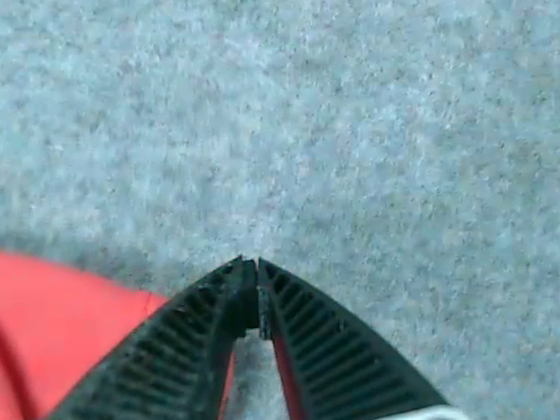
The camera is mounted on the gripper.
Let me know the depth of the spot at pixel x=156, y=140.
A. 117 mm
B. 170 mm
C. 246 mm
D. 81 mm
B
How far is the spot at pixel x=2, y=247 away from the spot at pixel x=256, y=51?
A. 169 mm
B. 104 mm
B
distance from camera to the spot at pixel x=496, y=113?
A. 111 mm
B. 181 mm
B
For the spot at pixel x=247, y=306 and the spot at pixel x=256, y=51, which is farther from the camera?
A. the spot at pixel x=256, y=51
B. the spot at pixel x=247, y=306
A
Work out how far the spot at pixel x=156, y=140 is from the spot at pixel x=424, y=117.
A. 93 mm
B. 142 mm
A
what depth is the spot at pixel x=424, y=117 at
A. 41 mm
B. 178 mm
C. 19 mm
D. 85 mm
B
